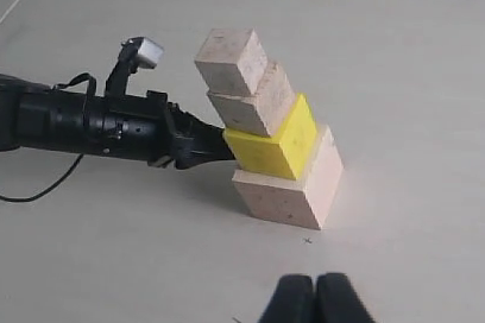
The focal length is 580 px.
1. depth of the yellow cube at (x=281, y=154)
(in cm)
52.6cm
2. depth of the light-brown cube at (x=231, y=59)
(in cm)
45.7cm
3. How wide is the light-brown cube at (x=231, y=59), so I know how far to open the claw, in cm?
5.8cm
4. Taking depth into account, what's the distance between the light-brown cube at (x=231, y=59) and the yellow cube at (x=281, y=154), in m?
0.107m
